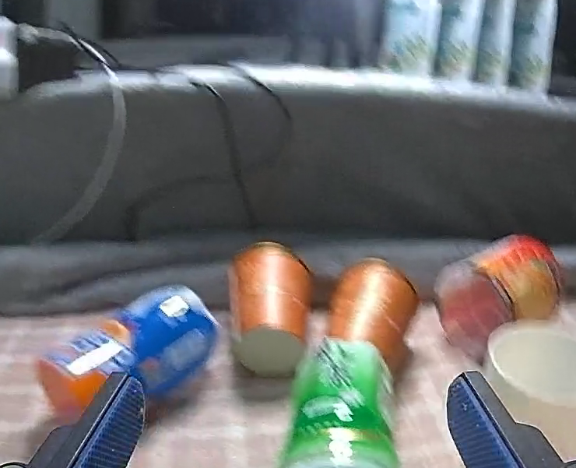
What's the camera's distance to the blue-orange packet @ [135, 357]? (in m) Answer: 0.284 meters.
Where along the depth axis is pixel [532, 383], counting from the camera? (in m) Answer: It's 0.255 meters away.
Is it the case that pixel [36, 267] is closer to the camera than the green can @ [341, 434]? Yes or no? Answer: No
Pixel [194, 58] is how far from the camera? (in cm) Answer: Approximately 114.8 centimeters.
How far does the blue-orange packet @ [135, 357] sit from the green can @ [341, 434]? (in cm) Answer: roughly 13.9 centimeters
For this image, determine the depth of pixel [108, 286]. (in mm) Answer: I'd say 411 millimeters.
